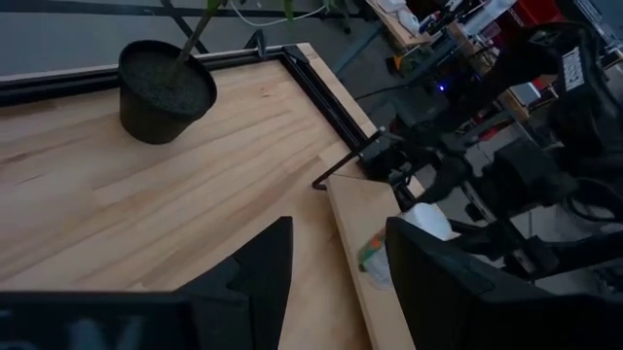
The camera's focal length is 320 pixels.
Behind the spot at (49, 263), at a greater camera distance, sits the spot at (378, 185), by 0.37 meters.
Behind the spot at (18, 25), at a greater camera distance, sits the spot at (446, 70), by 1.45 meters.
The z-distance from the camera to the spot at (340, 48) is 3.24 meters.
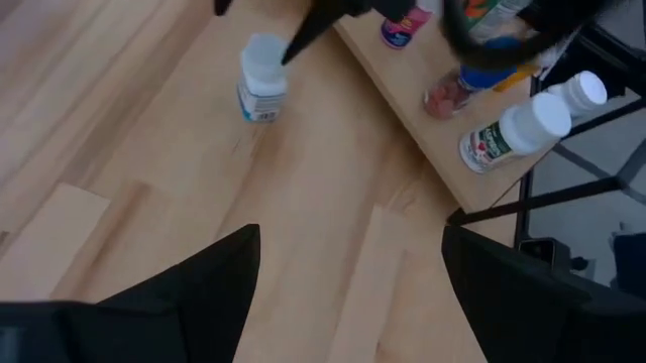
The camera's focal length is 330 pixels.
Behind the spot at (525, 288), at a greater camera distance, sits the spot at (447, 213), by 0.32 meters.
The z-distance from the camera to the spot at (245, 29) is 0.38 meters.
